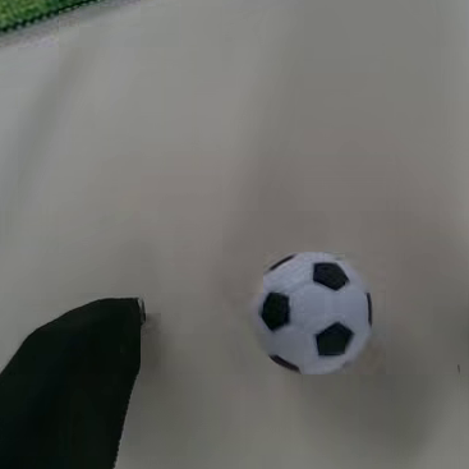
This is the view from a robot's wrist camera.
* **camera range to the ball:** 9 cm
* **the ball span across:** 2 cm
